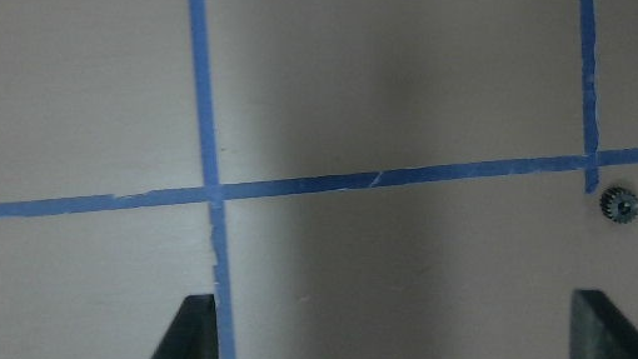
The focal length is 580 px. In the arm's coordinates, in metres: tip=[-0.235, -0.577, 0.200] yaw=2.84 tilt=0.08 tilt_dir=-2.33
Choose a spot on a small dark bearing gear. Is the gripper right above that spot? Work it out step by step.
Small dark bearing gear: pixel (618, 200)
Spot straight below the gripper: (355, 171)
Gap right in the image ≈ 0.169 m
Gap up in the image ≈ -0.023 m
Image right, in the arm's axes = (cos(yaw), sin(yaw)) = (cos(2.84), sin(2.84)) = (-0.955, 0.297)
Image up, in the arm's axes = (-sin(yaw), cos(yaw)) = (-0.297, -0.955)
Move = gap right * image right + gap up * image up = 0.169 * (-0.955, 0.297) + (-0.023) * (-0.297, -0.955) = (-0.155, 0.072) m
Goal = tip + move = (-0.235, -0.577) + (-0.155, 0.072) = (-0.390, -0.505) m
Distance to move = sqrt((-0.155)^2 + 0.072^2) = 0.171 m
Lined up (within 0.02 m)? 0.171 >= 0.02, so no
